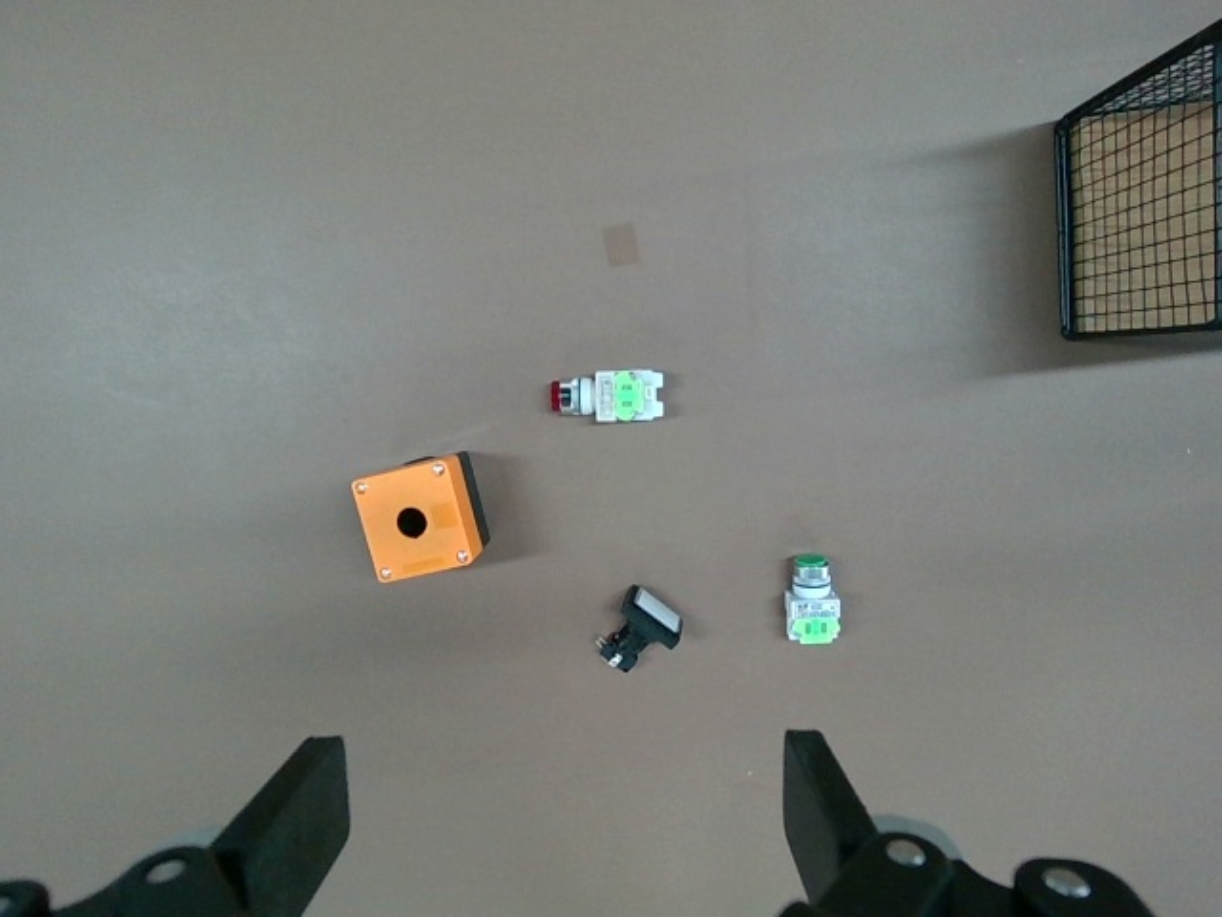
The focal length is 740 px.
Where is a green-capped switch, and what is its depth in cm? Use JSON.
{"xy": [812, 597], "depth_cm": 55.4}
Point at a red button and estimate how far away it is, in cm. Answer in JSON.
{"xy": [613, 398], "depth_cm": 53.8}
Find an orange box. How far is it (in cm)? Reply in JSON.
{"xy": [417, 518], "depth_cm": 53.0}
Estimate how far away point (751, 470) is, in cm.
56.9
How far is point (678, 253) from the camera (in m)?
0.55
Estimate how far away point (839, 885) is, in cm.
9.7
